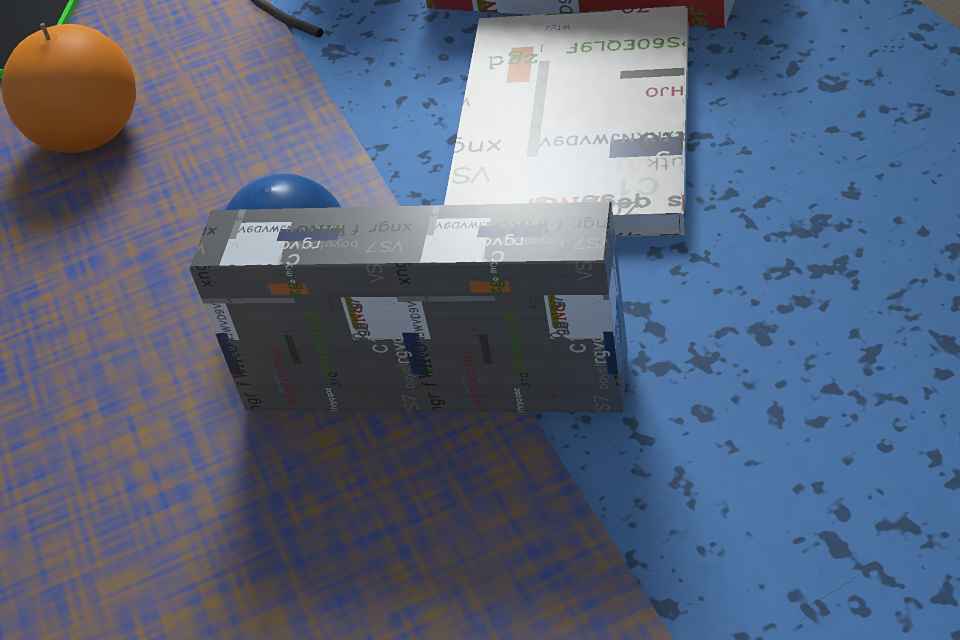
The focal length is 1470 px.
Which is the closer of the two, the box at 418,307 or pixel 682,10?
the box at 418,307
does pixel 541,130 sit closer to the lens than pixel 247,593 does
no
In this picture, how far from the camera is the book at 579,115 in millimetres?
approximately 811 mm
